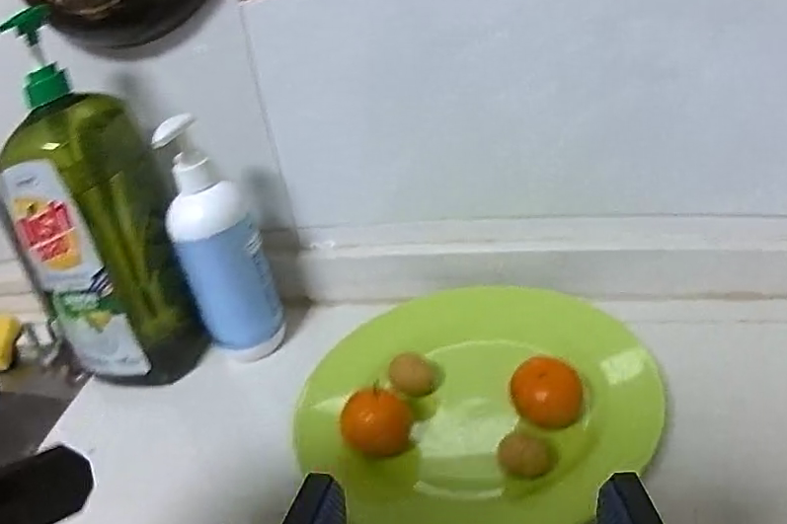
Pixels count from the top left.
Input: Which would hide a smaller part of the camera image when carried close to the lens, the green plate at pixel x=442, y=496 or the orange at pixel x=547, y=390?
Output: The orange
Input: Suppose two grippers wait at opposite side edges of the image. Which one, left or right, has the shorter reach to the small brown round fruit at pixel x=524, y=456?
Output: Right
